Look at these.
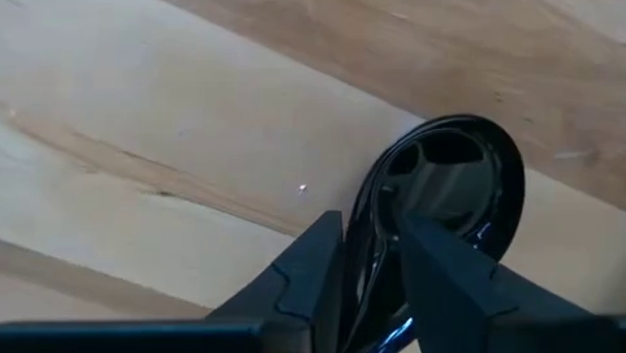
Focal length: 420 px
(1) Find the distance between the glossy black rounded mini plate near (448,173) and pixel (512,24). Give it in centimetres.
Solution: 5.1 cm
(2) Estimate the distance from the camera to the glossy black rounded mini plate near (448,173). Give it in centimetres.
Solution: 12.5 cm
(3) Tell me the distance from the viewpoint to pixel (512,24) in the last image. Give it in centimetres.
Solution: 12.4 cm
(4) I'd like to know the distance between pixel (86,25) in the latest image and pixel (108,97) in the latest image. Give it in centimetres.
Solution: 2.1 cm
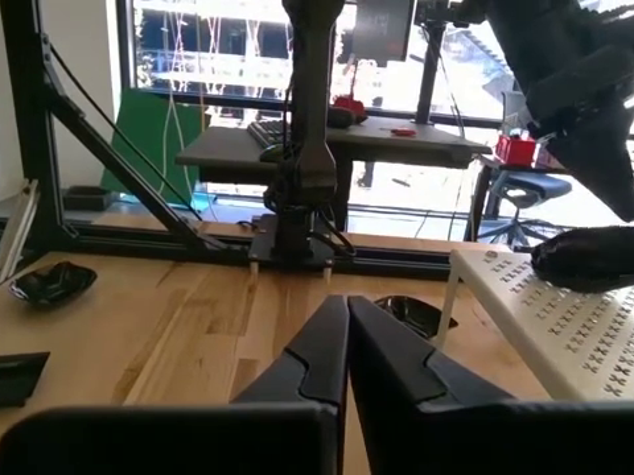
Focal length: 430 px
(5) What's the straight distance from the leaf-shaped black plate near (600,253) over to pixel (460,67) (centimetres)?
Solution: 337.1 cm
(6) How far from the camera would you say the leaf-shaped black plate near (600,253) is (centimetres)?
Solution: 28.9 cm
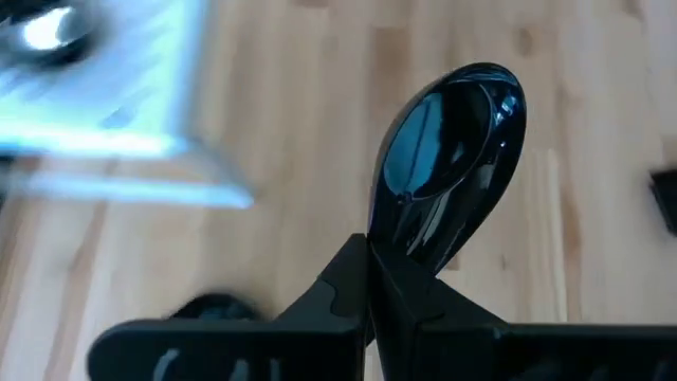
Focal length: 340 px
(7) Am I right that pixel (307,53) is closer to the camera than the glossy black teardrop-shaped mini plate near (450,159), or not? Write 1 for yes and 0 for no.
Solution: 0
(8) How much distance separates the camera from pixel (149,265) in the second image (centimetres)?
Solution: 60.8 cm
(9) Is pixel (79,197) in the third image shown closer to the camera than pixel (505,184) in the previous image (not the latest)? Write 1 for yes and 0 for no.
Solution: 1
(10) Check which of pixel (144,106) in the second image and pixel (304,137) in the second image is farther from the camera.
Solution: pixel (144,106) in the second image
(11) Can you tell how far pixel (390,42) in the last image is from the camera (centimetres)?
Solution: 33.9 cm
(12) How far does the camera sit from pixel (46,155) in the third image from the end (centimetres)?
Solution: 13.4 cm
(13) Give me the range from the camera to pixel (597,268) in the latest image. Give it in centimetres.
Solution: 29.3 cm
